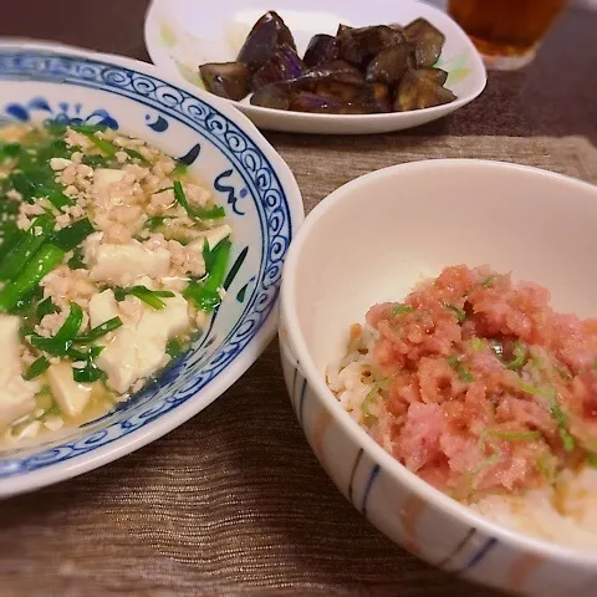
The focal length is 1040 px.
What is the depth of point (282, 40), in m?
0.533
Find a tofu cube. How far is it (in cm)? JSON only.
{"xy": [127, 263], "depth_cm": 38.9}
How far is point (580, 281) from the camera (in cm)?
39.9
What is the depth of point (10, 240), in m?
0.399
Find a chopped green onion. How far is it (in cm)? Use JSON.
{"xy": [213, 279], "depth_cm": 39.6}
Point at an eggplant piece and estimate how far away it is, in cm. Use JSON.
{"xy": [325, 96], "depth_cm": 50.6}
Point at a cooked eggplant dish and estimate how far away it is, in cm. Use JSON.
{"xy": [336, 69], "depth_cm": 51.6}
